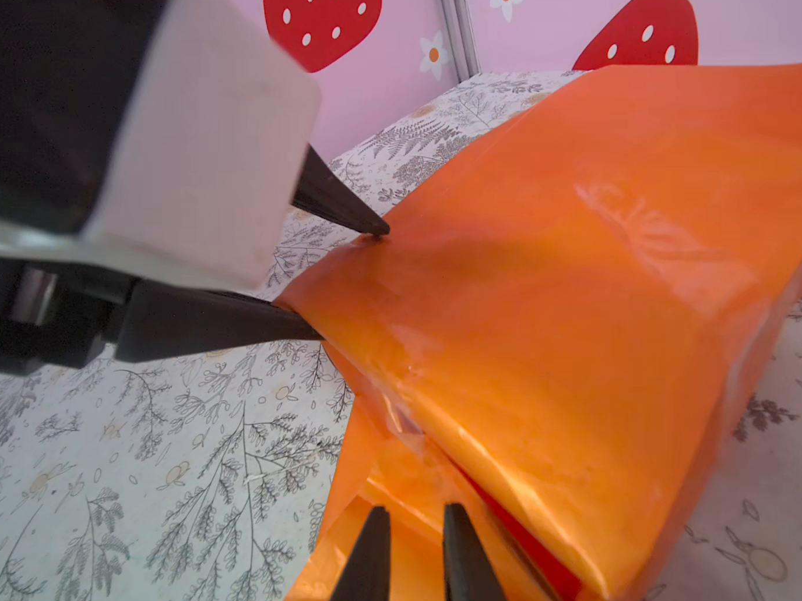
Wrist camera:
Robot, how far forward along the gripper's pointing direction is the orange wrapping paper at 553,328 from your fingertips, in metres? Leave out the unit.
0.028
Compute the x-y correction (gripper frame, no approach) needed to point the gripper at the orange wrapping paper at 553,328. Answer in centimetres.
3.5 right, 3.7 up
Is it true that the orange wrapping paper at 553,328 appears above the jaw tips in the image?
yes
